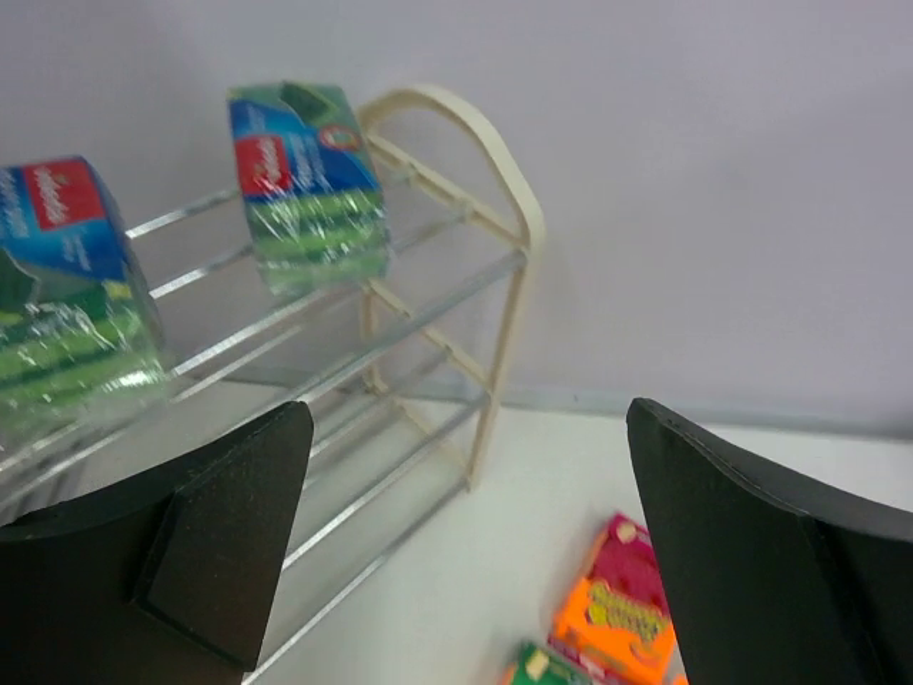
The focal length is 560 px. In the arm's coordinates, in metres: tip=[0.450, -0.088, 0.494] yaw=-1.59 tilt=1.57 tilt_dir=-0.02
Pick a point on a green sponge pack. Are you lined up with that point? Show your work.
Green sponge pack: pixel (305, 171)
Going straight down, the gripper lands: below the image
Offset right in the image ≈ -0.077 m
Offset up in the image ≈ 0.174 m
Image right, in the arm's axes = (cos(yaw), sin(yaw)) = (cos(-1.59), sin(-1.59)) = (-0.019, -1.000)
Image up, in the arm's axes = (-sin(yaw), cos(yaw)) = (1.000, -0.019)
Move = offset right · image right + offset up · image up = -0.077 · (-0.019, -1.000) + 0.174 · (1.000, -0.019) = (0.175, 0.074) m
New position = tip + move = (0.450, -0.088) + (0.175, 0.074) = (0.625, -0.014) m
Distance to move = √(0.175² + 0.074²) = 0.190 m
Lined up (within 0.02 m)? 0.190 ≥ 0.02, so no
